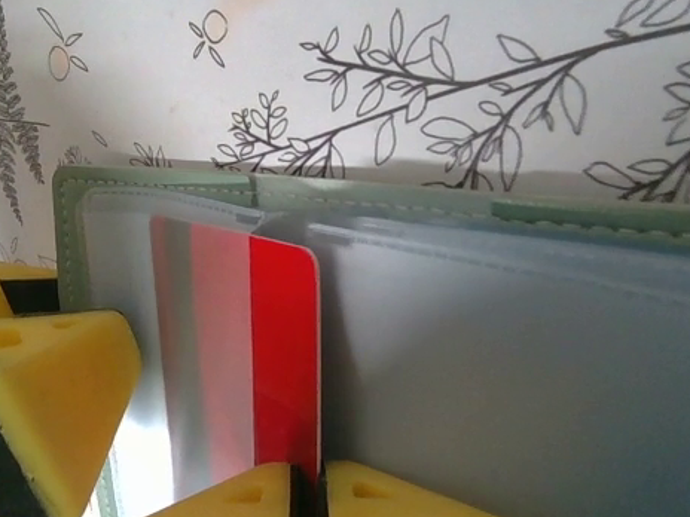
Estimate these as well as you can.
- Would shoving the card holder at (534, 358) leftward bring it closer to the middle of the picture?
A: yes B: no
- A
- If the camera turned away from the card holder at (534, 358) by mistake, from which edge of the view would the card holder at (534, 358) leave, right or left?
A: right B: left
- A
